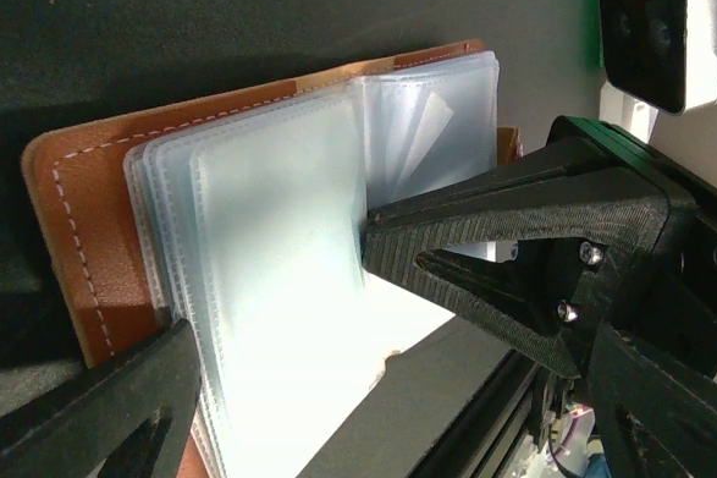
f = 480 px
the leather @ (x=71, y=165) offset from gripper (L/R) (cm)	5.2 to the left
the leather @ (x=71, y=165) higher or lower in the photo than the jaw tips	higher
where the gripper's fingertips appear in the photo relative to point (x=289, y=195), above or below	below
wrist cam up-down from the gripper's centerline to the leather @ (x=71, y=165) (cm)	4.2 up
